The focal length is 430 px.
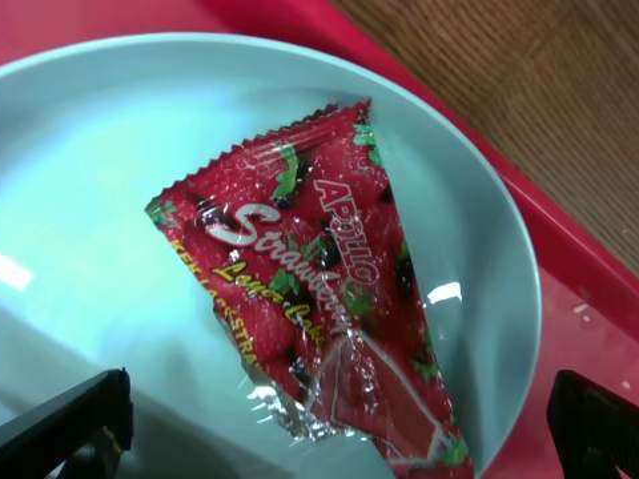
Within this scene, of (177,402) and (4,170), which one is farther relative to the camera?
(177,402)

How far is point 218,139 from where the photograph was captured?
0.349 feet

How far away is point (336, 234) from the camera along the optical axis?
0.356ft

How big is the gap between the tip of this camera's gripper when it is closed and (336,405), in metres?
0.035

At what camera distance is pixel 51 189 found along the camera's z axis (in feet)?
0.343

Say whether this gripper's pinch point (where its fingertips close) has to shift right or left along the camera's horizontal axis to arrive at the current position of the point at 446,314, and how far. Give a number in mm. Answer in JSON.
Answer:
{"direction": "right", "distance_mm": 38}

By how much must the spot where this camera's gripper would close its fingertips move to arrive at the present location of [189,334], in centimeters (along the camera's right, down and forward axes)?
(-4.2, -0.6, 3.3)

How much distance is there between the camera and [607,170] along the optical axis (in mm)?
141

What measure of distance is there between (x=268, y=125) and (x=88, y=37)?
0.139 feet

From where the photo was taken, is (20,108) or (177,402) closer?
(20,108)

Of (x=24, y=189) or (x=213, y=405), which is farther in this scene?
(x=213, y=405)

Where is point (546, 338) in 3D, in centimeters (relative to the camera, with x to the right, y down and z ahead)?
(8.7, 3.8, 15.9)

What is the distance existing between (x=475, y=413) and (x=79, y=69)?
0.485 ft

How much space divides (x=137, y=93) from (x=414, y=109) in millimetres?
60

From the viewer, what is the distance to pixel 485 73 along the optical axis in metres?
0.120

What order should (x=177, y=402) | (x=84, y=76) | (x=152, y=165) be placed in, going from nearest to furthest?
(x=84, y=76) → (x=152, y=165) → (x=177, y=402)

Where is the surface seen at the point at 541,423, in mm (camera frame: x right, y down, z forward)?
(94, 78, 177)

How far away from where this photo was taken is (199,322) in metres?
0.127

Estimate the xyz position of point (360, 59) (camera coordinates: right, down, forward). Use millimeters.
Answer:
(9, -41, 97)

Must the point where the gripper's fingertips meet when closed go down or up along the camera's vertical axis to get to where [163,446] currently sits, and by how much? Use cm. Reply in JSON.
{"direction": "down", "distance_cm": 3.3}

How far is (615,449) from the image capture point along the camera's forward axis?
0.070 metres

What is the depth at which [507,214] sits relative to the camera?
4.30 inches

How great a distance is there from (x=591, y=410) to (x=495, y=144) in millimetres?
81

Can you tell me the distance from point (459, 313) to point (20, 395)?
0.432 feet

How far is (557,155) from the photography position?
5.30 inches

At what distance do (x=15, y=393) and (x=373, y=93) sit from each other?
12.5cm

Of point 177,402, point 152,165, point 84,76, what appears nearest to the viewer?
point 84,76
